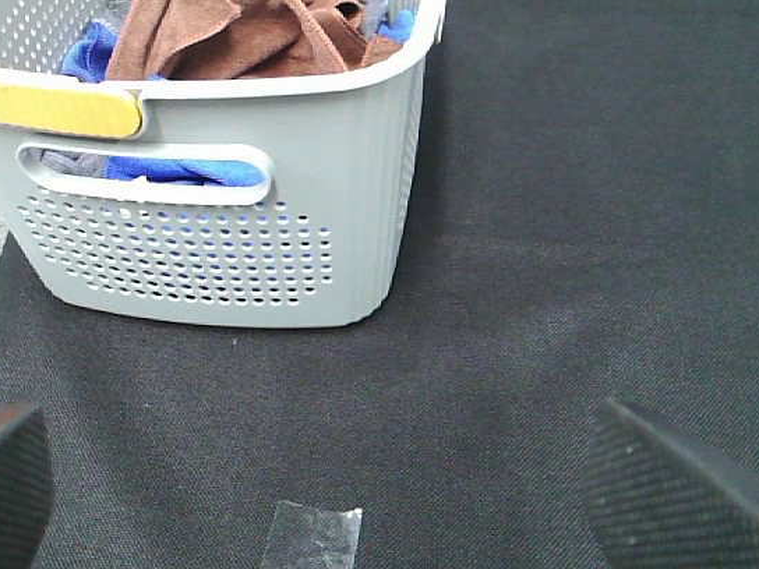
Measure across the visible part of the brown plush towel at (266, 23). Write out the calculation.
True span ≈ 18.5 cm
Endpoints: (123, 23), (369, 23)
Apparent span = 369 - 123 = 246 px
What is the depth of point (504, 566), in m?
0.336
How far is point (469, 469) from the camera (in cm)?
36.9
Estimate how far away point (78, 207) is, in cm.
35.2
